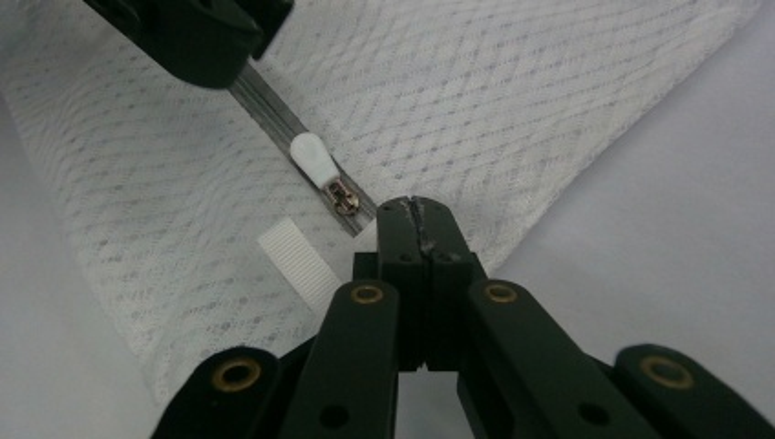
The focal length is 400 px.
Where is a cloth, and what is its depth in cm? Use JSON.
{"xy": [467, 97], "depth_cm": 13.0}
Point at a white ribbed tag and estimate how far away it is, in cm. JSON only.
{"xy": [307, 273], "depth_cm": 11.7}
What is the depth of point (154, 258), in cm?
13.1
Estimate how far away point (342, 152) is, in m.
0.13
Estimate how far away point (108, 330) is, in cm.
12.6
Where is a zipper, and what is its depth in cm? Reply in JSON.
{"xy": [348, 202], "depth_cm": 12.2}
